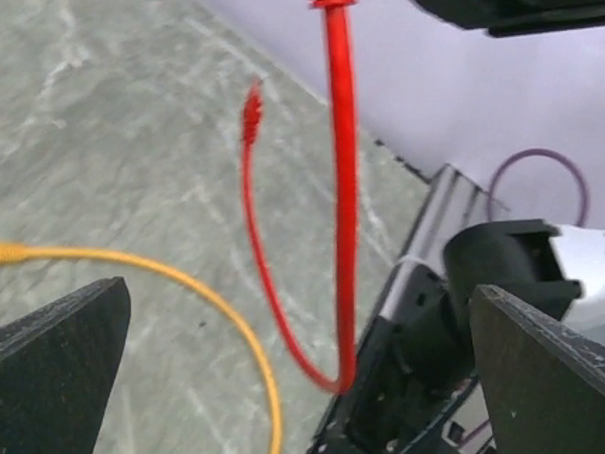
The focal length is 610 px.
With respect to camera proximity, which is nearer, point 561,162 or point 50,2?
point 50,2

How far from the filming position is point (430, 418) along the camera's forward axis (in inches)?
17.46

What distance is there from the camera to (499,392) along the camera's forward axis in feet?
0.41

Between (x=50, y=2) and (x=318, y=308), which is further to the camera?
(x=50, y=2)

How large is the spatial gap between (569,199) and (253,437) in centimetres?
46.5

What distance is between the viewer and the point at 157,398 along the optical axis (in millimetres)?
366

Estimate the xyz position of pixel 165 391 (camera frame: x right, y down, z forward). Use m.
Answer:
(-0.083, 0.100, 0.372)

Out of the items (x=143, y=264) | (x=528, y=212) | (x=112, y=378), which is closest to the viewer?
(x=112, y=378)

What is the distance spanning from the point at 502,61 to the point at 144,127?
36.1 centimetres

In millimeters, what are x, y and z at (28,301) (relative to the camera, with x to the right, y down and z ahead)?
(-161, 44, 363)

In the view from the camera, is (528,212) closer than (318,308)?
No

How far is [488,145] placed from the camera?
2.202 feet

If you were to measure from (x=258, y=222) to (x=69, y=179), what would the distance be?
0.483 feet

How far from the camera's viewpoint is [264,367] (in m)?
0.41

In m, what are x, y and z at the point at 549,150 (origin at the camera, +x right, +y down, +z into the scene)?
(0.265, -0.082, 0.643)

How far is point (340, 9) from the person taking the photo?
13.2cm

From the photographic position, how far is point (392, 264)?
0.55 metres

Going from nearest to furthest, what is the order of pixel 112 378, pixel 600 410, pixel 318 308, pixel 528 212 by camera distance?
pixel 600 410
pixel 112 378
pixel 318 308
pixel 528 212

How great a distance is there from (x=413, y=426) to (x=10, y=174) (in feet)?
1.07

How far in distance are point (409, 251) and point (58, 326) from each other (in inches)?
18.84

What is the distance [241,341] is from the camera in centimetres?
42.1

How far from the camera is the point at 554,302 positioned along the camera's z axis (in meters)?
0.36

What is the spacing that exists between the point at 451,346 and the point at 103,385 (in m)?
0.33
